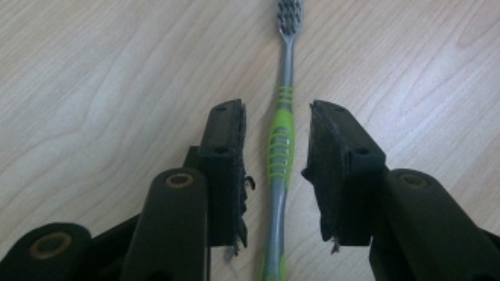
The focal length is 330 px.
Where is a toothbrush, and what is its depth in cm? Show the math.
Position in the image: (280, 148)
Edge pixels: (270, 137), (294, 138)
Size in pixels = √((294 - 270)² + (138 - 137)²) = 24 px
Real size ≈ 1.2 cm
Distance = focal length · real size / size in pixels = 330 · 1.2 / 24 = 16.5 cm
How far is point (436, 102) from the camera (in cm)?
17.5
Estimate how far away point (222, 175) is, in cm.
7.8
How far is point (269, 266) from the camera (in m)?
0.162
